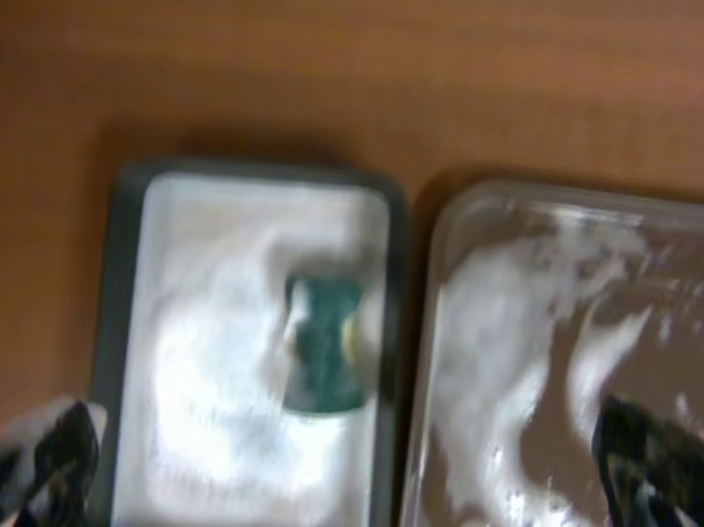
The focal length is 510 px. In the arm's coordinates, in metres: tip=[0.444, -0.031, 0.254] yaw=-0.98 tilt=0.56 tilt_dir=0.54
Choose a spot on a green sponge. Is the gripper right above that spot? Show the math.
Green sponge: pixel (324, 344)
Spot straight below the gripper: (333, 337)
Error right in the image ≈ -0.006 m
Error up in the image ≈ -0.005 m
Image right, in the arm's axes = (cos(yaw), sin(yaw)) = (cos(-0.98), sin(-0.98)) = (0.557, -0.830)
Image up, in the arm's axes = (-sin(yaw), cos(yaw)) = (0.830, 0.557)
Move = error right * image right + error up * image up = -0.006 * (0.557, -0.830) + (-0.005) * (0.830, 0.557) = (-0.007, 0.002) m
Goal = tip + move = (0.444, -0.031) + (-0.007, 0.002) = (0.437, -0.029) m
Length of the move = sqrt((-0.007)^2 + 0.002^2) = 0.007 m
Lined up (within 0.02 m)? 0.007 < 0.02, so yes
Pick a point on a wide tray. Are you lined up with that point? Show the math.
Wide tray: pixel (434, 357)
Spot straight below the gripper: (333, 337)
Error right in the image ≈ 0.070 m
Error up in the image ≈ -0.016 m
Image right, in the arm's axes = (cos(yaw), sin(yaw)) = (cos(-0.98), sin(-0.98)) = (0.557, -0.830)
Image up, in the arm's axes = (-sin(yaw), cos(yaw)) = (0.830, 0.557)
Move = error right * image right + error up * image up = 0.070 * (0.557, -0.830) + (-0.016) * (0.830, 0.557) = (0.026, -0.067) m
Goal = tip + move = (0.444, -0.031) + (0.026, -0.067) = (0.470, -0.098) m
Length of the move = sqrt(0.026^2 + (-0.067)^2) = 0.072 m
Lined up (within 0.02 m)? 0.072 >= 0.02, so no
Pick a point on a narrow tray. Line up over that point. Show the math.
Narrow tray: pixel (116, 357)
Spot straight below the gripper: (333, 337)
Error right in the image ≈ -0.145 m
Error up in the image ≈ -0.016 m
Image right, in the arm's axes = (cos(yaw), sin(yaw)) = (cos(-0.98), sin(-0.98)) = (0.557, -0.830)
Image up, in the arm's axes = (-sin(yaw), cos(yaw)) = (0.830, 0.557)
Move = error right * image right + error up * image up = -0.145 * (0.557, -0.830) + (-0.016) * (0.830, 0.557) = (-0.094, 0.111) m
Goal = tip + move = (0.444, -0.031) + (-0.094, 0.111) = (0.350, 0.080) m
Length of the move = sqrt((-0.094)^2 + 0.111^2) = 0.145 m
Already lined up (within 0.02 m)? 0.145 >= 0.02, so no
